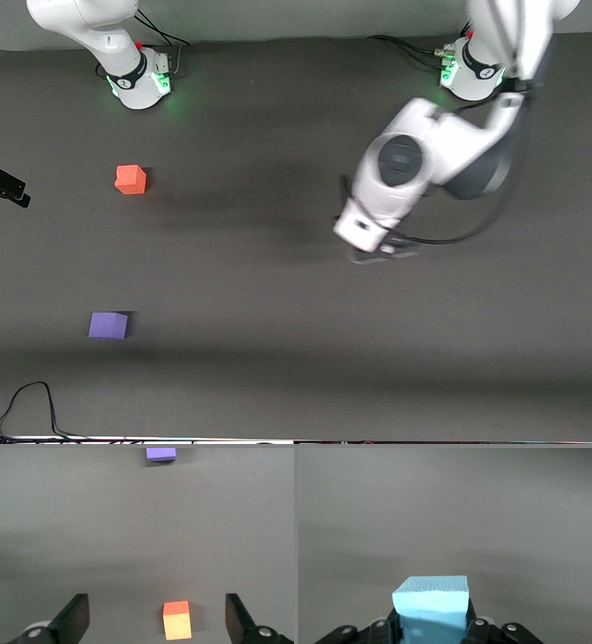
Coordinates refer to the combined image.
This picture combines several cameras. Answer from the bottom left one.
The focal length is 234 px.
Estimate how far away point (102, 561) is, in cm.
58.7
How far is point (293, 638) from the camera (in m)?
0.592
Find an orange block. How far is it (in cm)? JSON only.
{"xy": [177, 619], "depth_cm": 53.8}
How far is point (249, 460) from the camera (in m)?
0.547
